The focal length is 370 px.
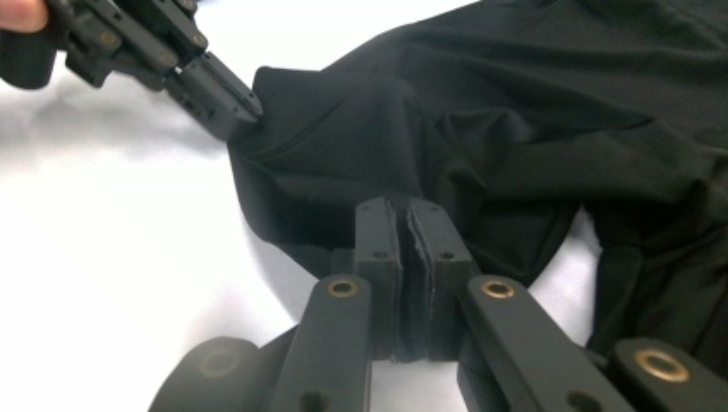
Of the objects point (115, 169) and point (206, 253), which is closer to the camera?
point (206, 253)

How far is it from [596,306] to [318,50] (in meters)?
0.211

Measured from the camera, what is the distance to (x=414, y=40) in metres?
0.236

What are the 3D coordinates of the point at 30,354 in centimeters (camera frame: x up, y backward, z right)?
(-5.8, -14.4, -13.0)

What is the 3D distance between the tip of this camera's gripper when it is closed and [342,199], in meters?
0.052

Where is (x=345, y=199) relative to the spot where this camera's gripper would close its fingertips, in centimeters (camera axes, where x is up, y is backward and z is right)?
(0.9, -4.8, -1.6)

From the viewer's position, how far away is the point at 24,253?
17.2 cm

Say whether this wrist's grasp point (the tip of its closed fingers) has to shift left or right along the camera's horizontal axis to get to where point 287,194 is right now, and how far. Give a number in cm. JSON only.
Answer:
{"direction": "left", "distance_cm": 4.3}

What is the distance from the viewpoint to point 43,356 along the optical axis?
0.144 metres

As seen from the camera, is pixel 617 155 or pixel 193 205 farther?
pixel 193 205

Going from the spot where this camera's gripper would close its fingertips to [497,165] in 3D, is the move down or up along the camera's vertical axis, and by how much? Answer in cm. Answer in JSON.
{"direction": "up", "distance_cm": 2.4}

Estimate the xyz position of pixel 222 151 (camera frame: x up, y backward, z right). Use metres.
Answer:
(0.029, -0.200, -0.075)

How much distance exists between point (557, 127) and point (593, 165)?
3.8 cm

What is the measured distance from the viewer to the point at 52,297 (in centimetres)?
15.8

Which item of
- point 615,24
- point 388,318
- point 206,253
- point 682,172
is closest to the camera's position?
point 388,318

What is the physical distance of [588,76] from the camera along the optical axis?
207 mm

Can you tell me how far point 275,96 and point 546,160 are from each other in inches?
5.33

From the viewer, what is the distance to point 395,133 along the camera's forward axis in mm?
169

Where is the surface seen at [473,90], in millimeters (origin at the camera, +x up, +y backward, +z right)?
(62, -202, 59)

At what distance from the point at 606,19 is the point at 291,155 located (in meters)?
0.216

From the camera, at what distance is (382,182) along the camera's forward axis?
16.2 centimetres

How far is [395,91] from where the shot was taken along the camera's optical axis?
176 mm

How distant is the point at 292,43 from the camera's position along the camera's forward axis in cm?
25.3

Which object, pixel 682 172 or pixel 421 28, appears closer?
pixel 682 172

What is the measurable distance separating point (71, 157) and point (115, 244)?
0.248 feet

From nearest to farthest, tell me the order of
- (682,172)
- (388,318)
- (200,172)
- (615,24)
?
(388,318)
(682,172)
(200,172)
(615,24)

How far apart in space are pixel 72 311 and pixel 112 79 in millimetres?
164
